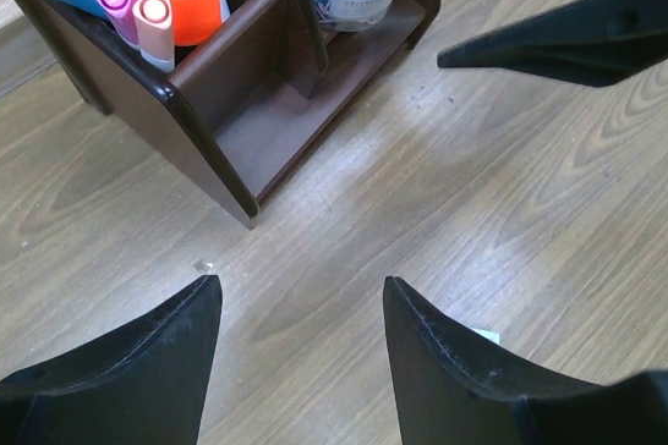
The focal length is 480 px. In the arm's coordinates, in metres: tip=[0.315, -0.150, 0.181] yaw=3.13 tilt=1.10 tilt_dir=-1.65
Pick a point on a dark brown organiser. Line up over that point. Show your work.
Dark brown organiser: at (251, 98)
Spot straight below the gripper: (279, 311)
Error right in the image ≈ -0.021 m
Error up in the image ≈ 0.120 m
Image right, in the arm's axes = (cos(yaw), sin(yaw)) = (cos(3.13), sin(3.13)) = (-1.000, 0.012)
Image up, in the arm's axes = (-sin(yaw), cos(yaw)) = (-0.012, -1.000)
Move = error right * image right + error up * image up = -0.021 * (-1.000, 0.012) + 0.120 * (-0.012, -1.000) = (0.020, -0.120) m
Goal = tip + move = (0.315, -0.150) + (0.020, -0.120) = (0.335, -0.270) m
Distance to move = sqrt(0.020^2 + (-0.120)^2) = 0.122 m
Already lined up (within 0.02 m)? 0.122 >= 0.02, so no
